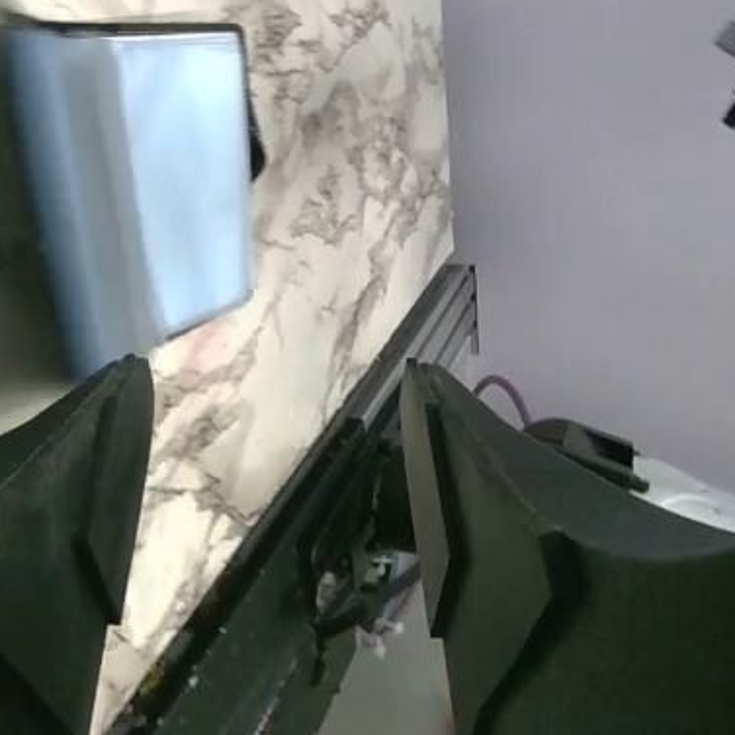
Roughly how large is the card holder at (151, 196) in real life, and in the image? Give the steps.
Physical size ≈ 10.0 cm
Edge pixels: (123, 24), (157, 345)
Size in the image = sqrt((157 - 123)^2 + (345 - 24)^2) = 323 px
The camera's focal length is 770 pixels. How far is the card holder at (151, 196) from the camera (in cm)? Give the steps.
Distance = focal length * physical size / size in the image = 770 * 10.0 / 323 = 23.8 cm
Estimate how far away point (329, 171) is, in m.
0.405
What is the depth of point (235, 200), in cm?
27.4
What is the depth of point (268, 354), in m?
0.347
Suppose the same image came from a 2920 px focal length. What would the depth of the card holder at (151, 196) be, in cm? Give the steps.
Distance = focal length * physical size / size in the image = 2920 * 10.0 / 323 = 90.4 cm
